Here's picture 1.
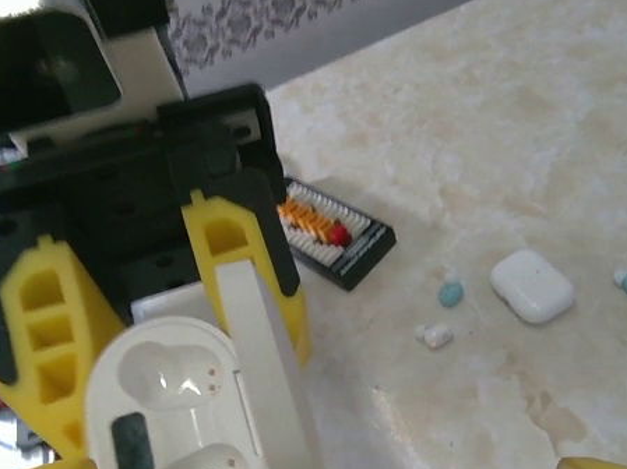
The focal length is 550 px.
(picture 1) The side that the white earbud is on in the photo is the right.
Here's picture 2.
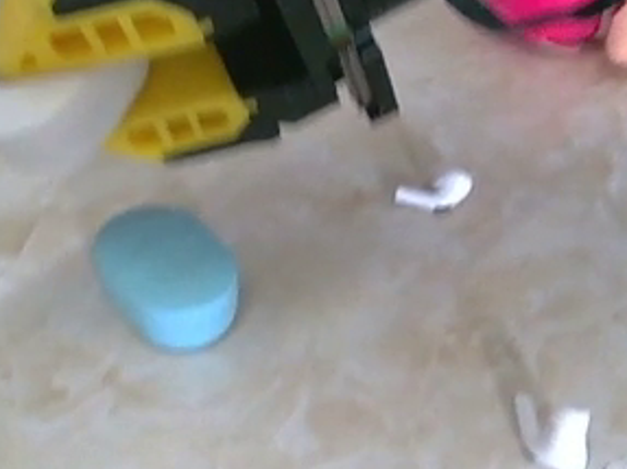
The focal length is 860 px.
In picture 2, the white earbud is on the right.
